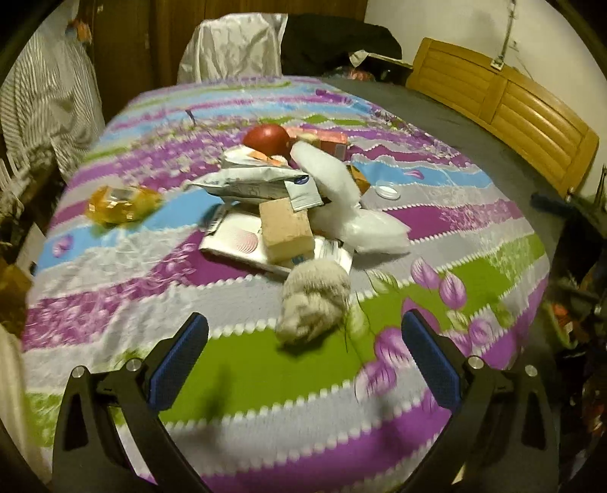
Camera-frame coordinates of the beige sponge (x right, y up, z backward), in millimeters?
[-13, 11, -169]
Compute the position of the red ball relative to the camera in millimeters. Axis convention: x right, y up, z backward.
[-47, 148, -279]
